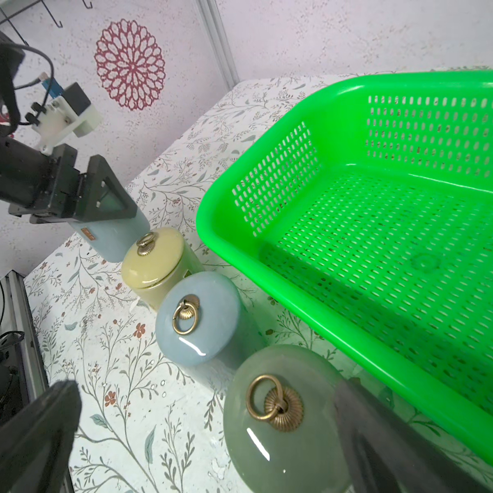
How much farther forward along the gripper's pointing direction is the canister at <208, 336> than the fingertips? Tell me briefly.
=> Close to 3.9 in.
Compared with the jaws, is the green basket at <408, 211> on the left or the right? Tell me briefly.
=> Pretty sure it's right.
Could you estimate how far the green basket is from the camera? Tell me briefly.
=> Depth: 11.9 in.
Is the closest approach of the TCP's axis to the canister at <208, 336> within 1.2 in?
=> Nope
